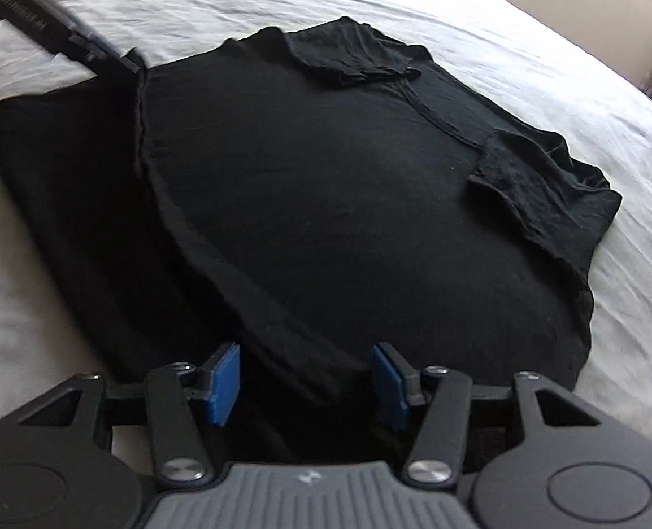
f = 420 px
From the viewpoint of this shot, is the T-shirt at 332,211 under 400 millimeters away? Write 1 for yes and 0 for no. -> 1
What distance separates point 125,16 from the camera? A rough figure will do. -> About 337 millimeters.
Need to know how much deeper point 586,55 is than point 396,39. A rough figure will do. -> The gap is 545 millimeters.
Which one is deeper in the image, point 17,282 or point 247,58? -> Point 247,58 is more distant.
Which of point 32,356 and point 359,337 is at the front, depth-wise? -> It looks like point 32,356 is nearer.
